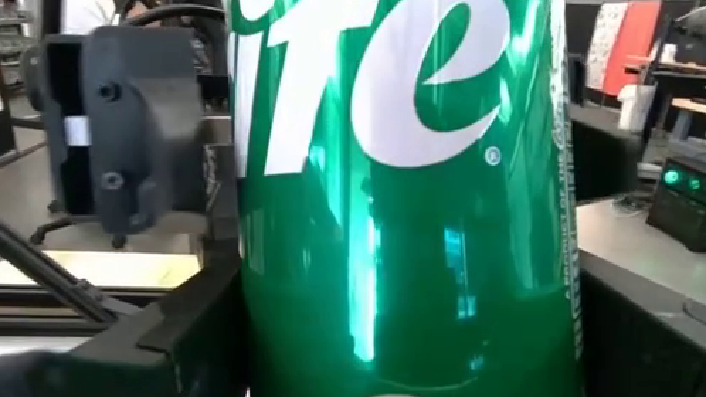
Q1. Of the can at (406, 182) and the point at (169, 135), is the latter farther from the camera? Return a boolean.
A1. true

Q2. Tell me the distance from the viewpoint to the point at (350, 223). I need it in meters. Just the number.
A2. 0.072

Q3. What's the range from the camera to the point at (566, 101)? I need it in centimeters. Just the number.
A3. 7.9

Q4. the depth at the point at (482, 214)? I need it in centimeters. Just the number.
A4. 7.1

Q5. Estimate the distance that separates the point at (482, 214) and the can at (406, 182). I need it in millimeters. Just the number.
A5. 13

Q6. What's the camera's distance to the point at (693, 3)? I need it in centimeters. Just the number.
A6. 393.3

